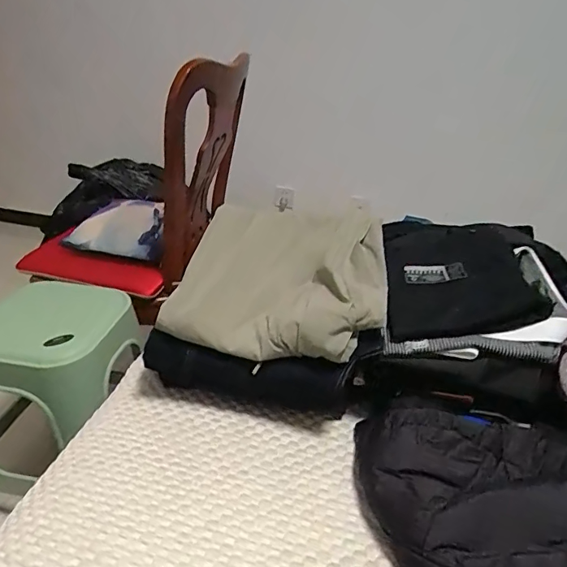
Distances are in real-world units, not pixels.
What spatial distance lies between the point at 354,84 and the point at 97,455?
0.76 m

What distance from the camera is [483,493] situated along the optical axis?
0.50 meters

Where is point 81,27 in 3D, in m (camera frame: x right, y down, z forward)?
(-0.636, -0.807, 1.423)

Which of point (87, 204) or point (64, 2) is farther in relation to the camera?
point (87, 204)

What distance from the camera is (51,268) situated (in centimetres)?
113.4

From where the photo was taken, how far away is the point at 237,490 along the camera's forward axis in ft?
1.82

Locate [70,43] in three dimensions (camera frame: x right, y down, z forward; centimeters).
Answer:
(-69.9, -78.7, 148.1)

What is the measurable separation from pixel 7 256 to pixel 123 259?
121.4 cm

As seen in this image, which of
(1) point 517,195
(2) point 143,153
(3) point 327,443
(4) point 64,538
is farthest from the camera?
(2) point 143,153

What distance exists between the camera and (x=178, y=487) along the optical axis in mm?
554

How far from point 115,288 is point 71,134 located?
0.93m

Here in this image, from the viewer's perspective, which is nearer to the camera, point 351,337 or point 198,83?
point 351,337

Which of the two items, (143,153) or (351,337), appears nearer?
(351,337)

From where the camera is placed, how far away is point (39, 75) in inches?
64.04

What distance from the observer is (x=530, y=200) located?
1.01m

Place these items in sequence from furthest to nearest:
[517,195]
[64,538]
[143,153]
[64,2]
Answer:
[143,153] → [64,2] → [517,195] → [64,538]

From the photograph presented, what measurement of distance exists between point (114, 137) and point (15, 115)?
1.661ft

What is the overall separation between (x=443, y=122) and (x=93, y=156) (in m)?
1.37

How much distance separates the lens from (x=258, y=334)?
0.62 m

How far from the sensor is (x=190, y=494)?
54.9cm

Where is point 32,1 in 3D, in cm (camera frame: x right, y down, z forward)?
(-81.2, -91.5, 146.4)

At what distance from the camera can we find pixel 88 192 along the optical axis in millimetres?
1735

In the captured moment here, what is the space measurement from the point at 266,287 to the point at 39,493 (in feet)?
1.29
